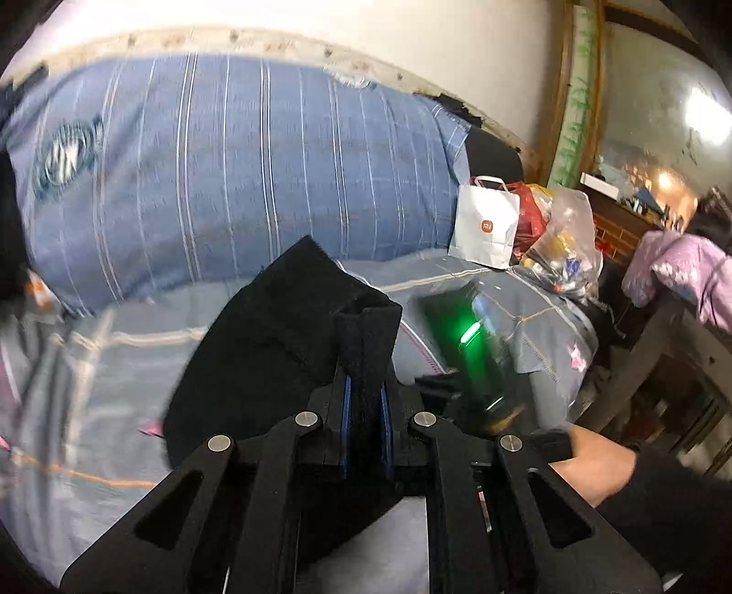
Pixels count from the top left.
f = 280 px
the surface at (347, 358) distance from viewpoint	10.6 cm
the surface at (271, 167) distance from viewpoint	44.8 cm
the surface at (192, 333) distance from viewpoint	30.3 cm
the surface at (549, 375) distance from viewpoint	37.4 cm
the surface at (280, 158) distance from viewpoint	45.4 cm
